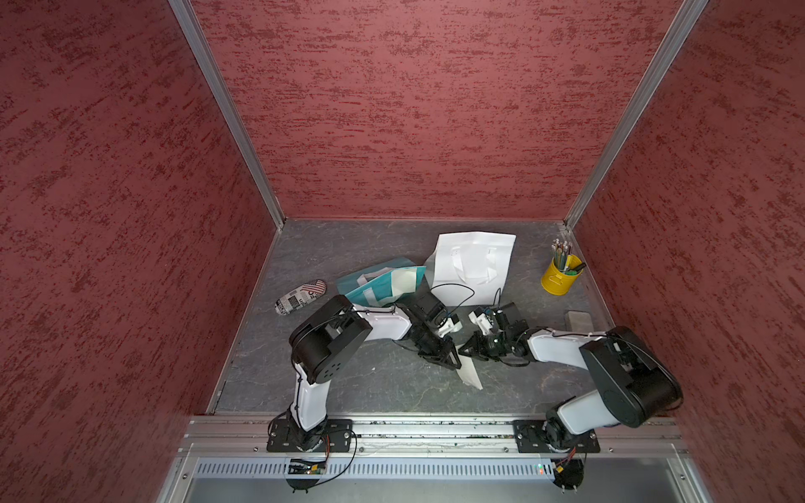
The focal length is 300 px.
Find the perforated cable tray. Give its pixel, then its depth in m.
(203, 469), 0.715 m
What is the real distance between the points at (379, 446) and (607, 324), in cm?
80.8
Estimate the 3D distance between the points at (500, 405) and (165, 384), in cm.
81.2
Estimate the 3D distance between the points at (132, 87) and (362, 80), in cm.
50.3
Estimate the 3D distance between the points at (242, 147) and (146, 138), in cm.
36.3
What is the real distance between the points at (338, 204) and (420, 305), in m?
0.632
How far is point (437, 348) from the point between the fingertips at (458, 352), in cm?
12.5
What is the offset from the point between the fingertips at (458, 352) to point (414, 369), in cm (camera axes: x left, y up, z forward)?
13.1, -4.0, -2.3
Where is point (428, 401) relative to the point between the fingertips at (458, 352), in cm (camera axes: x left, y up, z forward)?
9.2, -10.4, -8.0
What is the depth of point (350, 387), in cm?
83.2
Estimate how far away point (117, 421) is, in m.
0.580
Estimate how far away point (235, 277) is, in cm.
96.6
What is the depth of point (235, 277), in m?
0.959
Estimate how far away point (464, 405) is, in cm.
80.6
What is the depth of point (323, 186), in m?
1.138
